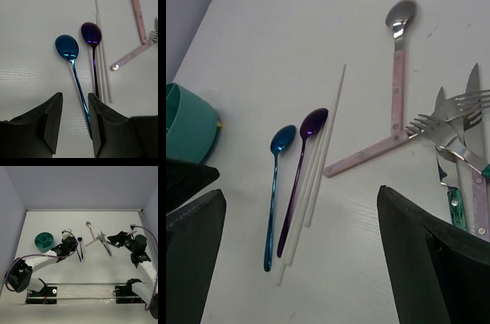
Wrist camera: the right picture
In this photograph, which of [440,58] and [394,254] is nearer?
[394,254]

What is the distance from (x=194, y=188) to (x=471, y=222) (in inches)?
11.30

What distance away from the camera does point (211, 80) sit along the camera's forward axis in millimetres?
680

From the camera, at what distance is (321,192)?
414 mm

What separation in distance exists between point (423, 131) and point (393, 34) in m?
0.152

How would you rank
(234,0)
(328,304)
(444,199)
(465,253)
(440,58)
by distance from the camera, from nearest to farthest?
1. (465,253)
2. (444,199)
3. (328,304)
4. (440,58)
5. (234,0)

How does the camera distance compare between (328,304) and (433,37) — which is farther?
(433,37)

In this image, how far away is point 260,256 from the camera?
1.413ft

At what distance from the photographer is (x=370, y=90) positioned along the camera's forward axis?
0.427 m

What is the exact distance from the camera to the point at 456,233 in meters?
0.093

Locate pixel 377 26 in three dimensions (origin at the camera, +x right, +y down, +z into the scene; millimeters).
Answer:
(69, -191, 463)

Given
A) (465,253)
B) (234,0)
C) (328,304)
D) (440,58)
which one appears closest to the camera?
(465,253)

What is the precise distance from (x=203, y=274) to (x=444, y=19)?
1.323 feet

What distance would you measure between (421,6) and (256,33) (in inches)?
13.63

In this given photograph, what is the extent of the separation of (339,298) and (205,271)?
258 millimetres

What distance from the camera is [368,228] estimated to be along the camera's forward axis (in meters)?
0.360

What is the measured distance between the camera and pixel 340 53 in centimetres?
48.5

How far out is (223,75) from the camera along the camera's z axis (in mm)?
659

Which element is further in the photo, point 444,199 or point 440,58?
point 440,58

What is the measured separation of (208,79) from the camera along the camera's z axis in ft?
2.270

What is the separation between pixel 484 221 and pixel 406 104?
0.520 ft

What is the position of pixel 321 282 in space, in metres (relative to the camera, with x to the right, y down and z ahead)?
(-0.008, 0.133, 0.368)

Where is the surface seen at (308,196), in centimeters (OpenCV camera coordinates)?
(-2.5, 4.3, 42.1)
